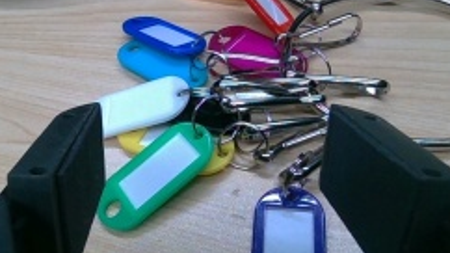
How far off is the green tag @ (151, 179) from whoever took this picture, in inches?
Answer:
About 5.4 inches.
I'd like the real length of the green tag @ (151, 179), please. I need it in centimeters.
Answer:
That's around 4.8 centimeters.
